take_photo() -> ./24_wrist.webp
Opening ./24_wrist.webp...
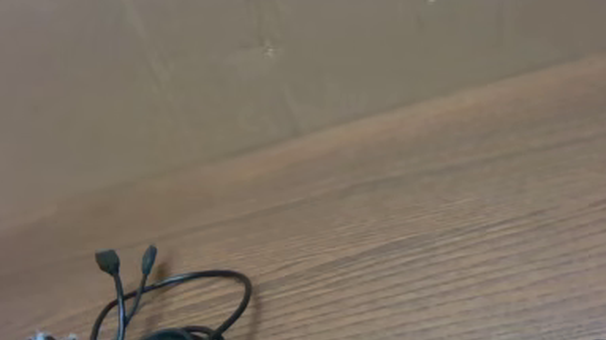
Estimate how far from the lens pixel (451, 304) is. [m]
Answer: 0.322 m
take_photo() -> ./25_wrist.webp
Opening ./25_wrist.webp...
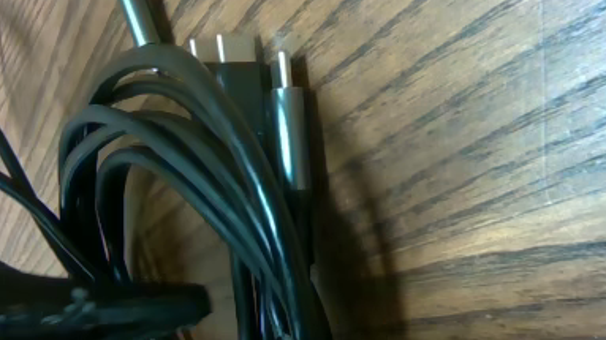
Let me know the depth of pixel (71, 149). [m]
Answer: 0.141 m
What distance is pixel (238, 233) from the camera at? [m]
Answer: 0.096 m
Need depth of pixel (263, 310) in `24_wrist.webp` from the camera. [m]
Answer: 0.386 m
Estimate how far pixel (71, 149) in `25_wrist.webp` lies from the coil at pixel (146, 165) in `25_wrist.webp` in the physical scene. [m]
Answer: 0.037 m
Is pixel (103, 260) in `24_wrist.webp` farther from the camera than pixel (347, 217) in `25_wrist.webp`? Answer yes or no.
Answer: yes
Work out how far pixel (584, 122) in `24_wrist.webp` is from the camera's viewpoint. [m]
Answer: 0.440 m
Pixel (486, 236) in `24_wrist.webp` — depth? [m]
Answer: 0.363 m
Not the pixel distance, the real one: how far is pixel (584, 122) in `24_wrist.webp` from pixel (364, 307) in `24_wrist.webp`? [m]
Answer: 0.264 m
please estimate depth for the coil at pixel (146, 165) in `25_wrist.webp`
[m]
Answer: 0.117 m
